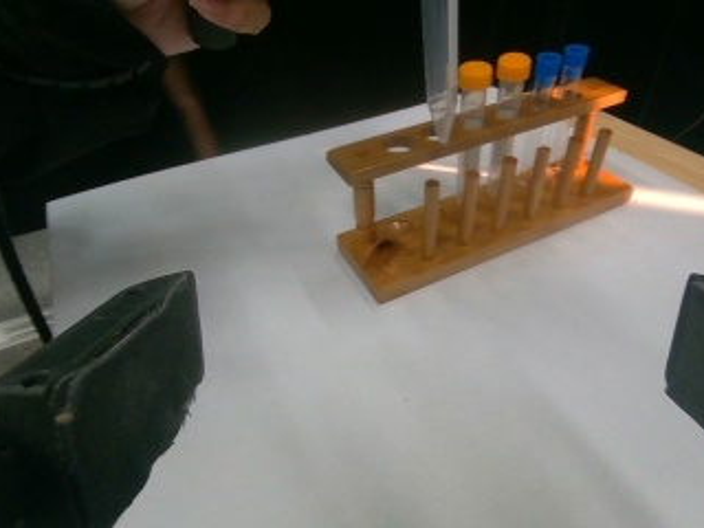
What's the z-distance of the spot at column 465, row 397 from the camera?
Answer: Around 25.9 centimetres
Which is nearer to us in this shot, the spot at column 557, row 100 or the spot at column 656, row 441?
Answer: The spot at column 656, row 441
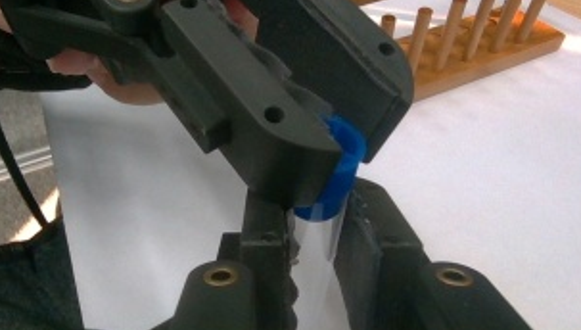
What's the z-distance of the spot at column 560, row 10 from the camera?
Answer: Around 44.4 centimetres
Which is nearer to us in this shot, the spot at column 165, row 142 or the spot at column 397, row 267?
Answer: The spot at column 397, row 267
